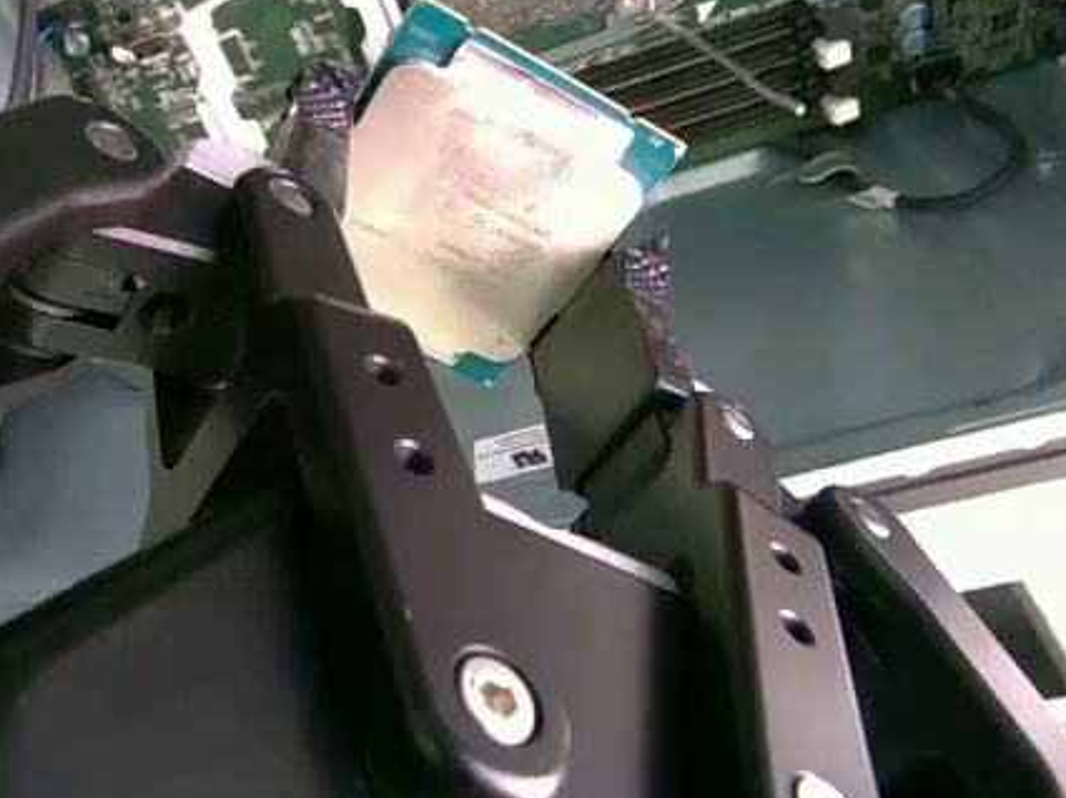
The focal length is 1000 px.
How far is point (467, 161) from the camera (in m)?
0.141
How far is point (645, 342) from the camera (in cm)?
13.2
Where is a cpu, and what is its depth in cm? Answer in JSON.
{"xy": [507, 189], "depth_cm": 14.3}
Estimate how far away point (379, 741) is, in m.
0.061
